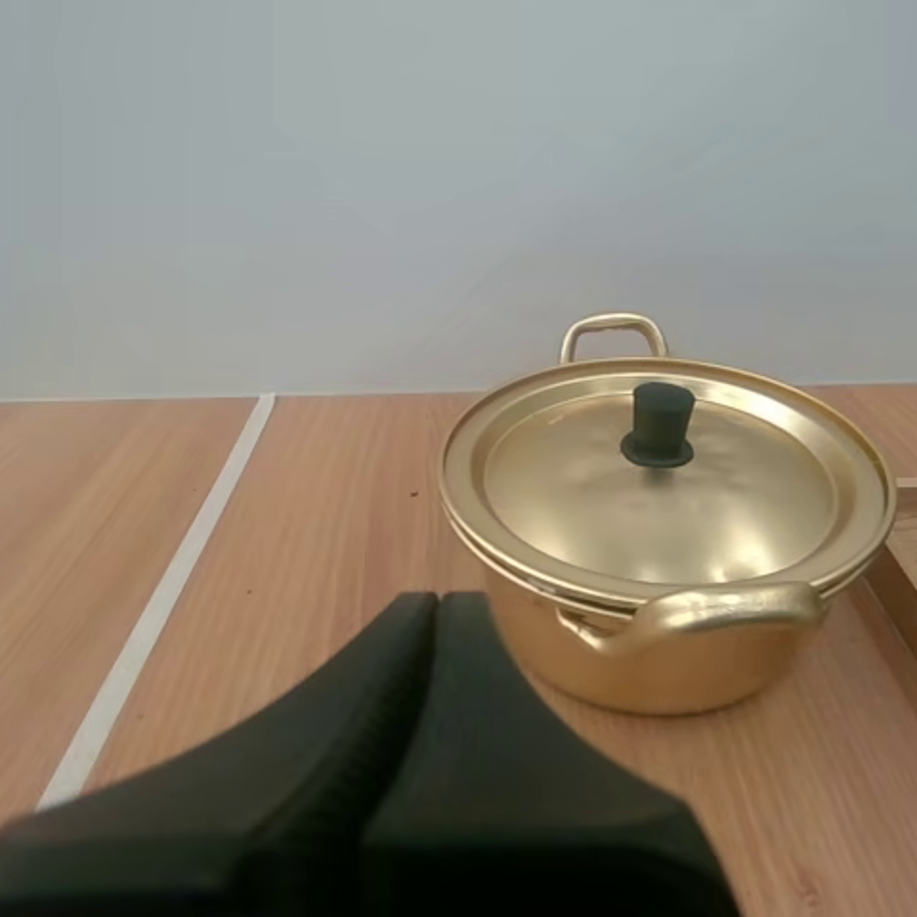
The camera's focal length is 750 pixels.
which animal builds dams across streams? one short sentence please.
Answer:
beavers build dams across streams.
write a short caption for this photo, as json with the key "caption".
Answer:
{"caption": "a lidded pot waiting on a wooden surface"}
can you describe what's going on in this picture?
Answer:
a shiny gold pot with its lid on sits on a wood-grain surface in front of a plain pale wall. dark gripper jaws poke in from the bottom, and a white strip runs along the surface on the left.
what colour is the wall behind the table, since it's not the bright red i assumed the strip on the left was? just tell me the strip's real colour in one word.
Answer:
white
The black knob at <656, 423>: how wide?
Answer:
2.0 cm.
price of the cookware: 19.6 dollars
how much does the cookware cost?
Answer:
the cookware costs 19.6 dollars.
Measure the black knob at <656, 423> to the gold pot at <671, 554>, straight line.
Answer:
5.1 cm.
